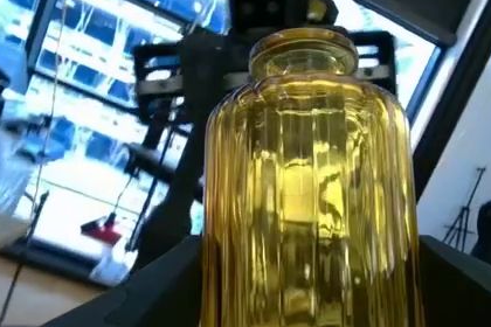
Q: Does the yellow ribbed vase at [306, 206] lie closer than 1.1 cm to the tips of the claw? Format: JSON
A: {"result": false}
